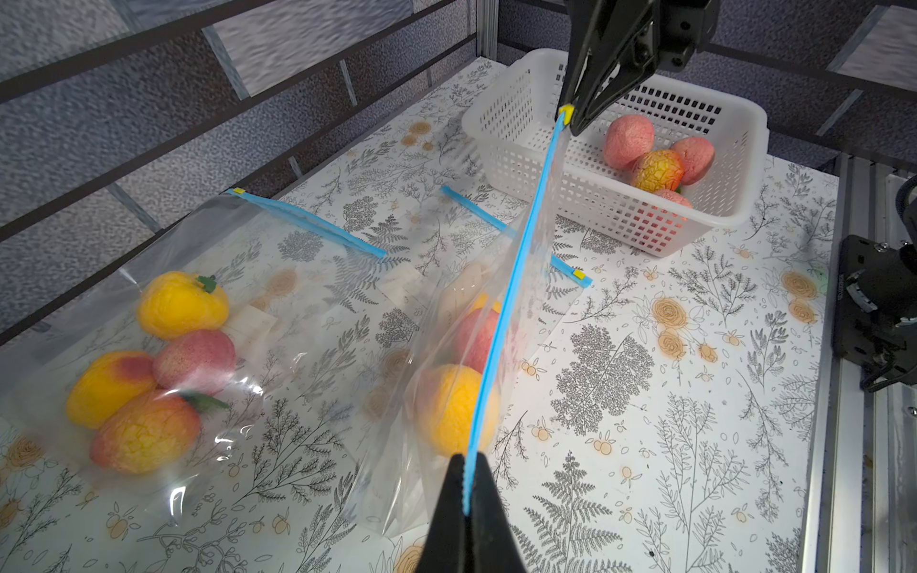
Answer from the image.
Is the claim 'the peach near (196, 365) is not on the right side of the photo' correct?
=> yes
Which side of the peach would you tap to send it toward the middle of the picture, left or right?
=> left
